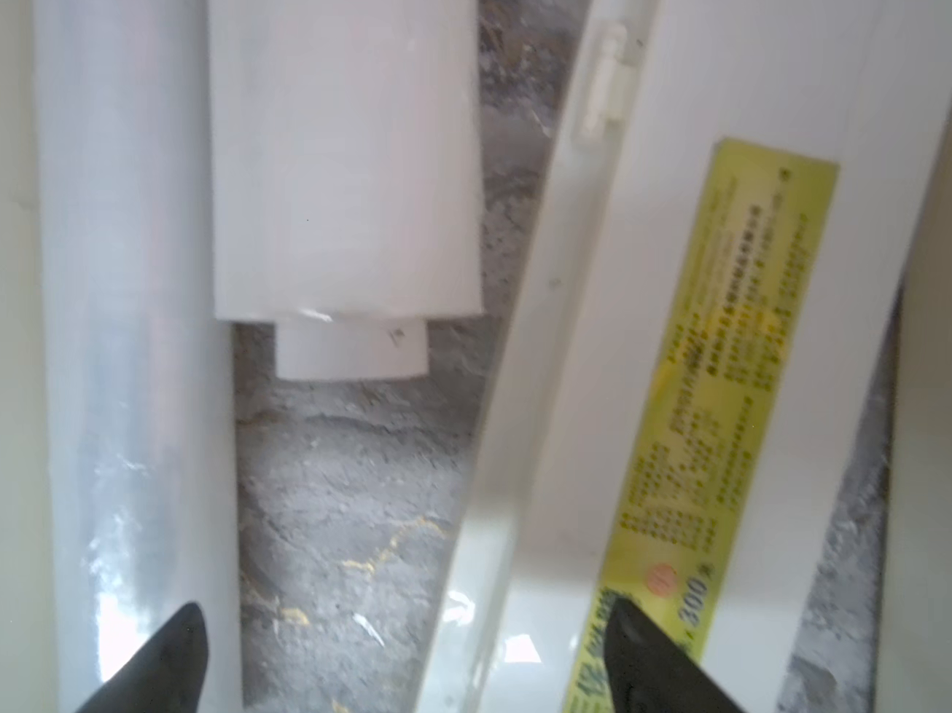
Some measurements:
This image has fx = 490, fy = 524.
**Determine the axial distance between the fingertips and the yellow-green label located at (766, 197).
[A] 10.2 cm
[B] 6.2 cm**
[B]

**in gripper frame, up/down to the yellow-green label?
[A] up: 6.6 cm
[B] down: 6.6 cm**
[A]

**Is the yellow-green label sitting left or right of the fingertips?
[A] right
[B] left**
[A]

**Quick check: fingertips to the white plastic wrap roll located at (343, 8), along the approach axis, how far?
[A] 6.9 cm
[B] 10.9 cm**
[A]

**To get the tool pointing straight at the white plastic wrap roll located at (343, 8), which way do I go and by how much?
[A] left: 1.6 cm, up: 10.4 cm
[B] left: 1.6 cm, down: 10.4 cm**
[A]

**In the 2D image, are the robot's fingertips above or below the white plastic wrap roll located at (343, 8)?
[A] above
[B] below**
[B]

